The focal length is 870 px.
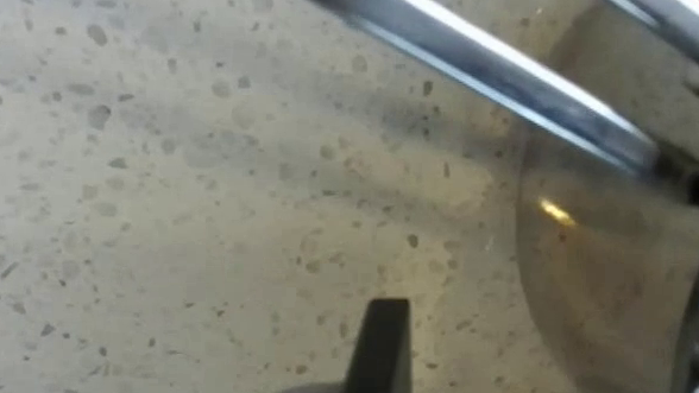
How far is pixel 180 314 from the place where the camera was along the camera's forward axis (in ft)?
0.761

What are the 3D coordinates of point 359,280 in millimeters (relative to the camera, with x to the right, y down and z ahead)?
(3, 23, 239)

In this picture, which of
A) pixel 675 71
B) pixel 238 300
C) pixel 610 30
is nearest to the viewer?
pixel 675 71

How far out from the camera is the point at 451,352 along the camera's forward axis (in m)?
0.252

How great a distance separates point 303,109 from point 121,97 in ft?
0.137

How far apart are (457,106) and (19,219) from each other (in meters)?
0.109

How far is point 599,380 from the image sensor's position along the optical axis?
19.3 centimetres

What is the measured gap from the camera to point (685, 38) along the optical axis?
0.440 ft

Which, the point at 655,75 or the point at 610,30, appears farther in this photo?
the point at 610,30

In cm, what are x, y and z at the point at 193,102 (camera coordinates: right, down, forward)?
(-3.6, -2.2, 21.6)

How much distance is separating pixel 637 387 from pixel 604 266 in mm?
27

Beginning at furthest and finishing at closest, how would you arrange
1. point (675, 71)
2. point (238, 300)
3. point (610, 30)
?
point (238, 300) → point (610, 30) → point (675, 71)

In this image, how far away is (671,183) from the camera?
15.4cm

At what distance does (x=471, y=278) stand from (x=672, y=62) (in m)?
0.099

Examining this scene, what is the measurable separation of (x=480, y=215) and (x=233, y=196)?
0.067 metres

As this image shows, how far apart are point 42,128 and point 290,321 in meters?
0.077

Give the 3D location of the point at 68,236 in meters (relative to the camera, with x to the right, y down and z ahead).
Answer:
(-0.066, 0.010, 0.221)

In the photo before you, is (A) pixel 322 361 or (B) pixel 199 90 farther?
(A) pixel 322 361

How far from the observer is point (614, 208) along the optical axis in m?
0.174

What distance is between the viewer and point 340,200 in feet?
0.757

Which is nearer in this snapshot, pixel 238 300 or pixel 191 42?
pixel 191 42

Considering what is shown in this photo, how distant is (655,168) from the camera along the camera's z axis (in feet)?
0.499

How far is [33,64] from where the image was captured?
0.207m
